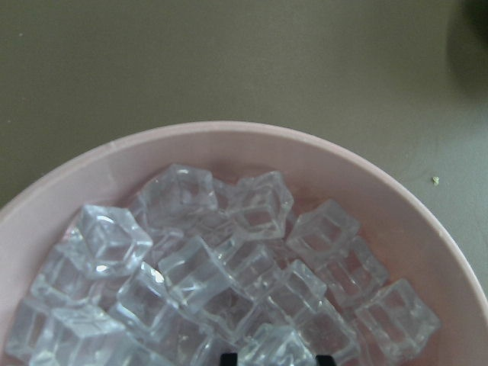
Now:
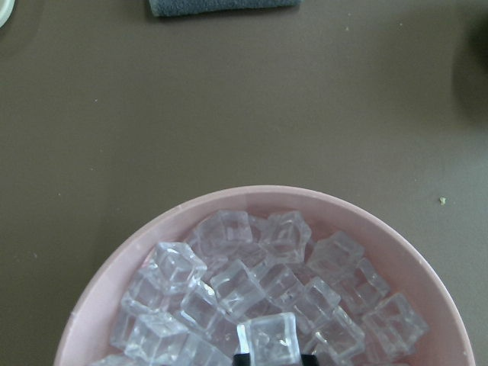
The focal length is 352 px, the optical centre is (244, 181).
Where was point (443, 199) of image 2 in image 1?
[436, 179]
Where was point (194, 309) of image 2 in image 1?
[136, 302]
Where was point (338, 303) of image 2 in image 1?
[324, 294]
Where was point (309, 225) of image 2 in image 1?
[291, 192]
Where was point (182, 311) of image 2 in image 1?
[119, 304]
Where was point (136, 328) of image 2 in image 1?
[48, 329]
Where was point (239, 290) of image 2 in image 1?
[196, 275]
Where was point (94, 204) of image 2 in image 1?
[11, 168]
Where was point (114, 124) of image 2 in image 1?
[44, 68]
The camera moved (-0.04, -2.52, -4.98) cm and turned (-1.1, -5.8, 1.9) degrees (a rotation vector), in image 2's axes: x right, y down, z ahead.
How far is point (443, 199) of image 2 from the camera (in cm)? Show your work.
Same point in image 1: (436, 179)
Lens distortion: small
With the camera's turn undone = (436, 179) rotated by (1.1, 5.8, -1.9) degrees = (485, 164)
Parallax in x = 485 - 443 = 42 px
Pixels from centre = 485 - 244 = 241 px
Depth = (focal length × move right - pixels from centre × move ahead) / parallax = (352 × (-0.04) - 241 × (-4.98)) / 42 = (-14.08 - (-1200.18)) / 42 = 1186.1 / 42 = 28.2 cm
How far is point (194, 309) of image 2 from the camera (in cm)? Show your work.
Same point in image 1: (136, 302)
Lens distortion: small
With the camera's turn undone = (136, 302) rotated by (1.1, 5.8, -1.9) degrees = (178, 294)
Parallax in x = 178 - 194 = -16 px
Pixels from centre = 178 - 244 = -66 px
Depth = (focal length × move right - pixels from centre × move ahead) / parallax = (352 × (-0.04) - (-66) × (-4.98)) / (-16) = (-14.08 - 328.68) / (-16) = -342.76 / (-16) = 21.4 cm
